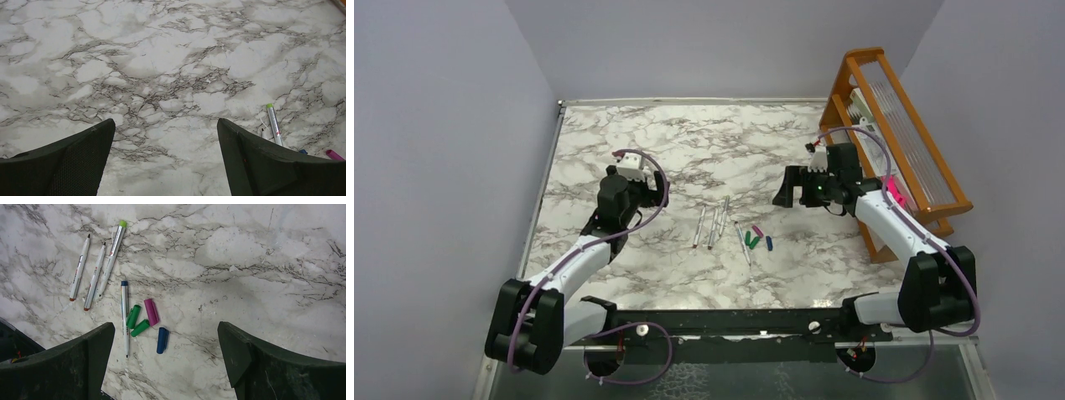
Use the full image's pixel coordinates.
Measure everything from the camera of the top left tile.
Prompt: Distance between end-effector fingertips and the green-ended pen near column 274, row 128? Answer in mm.
Response: approx. 229 mm

Prompt: Left or right of the claw is the magenta cap near column 334, row 155?
Response: right

Prompt: Distance from the jaw tips to the magenta cap near column 334, row 155 along the approach axis? Answer in mm.
Response: approx. 32 mm

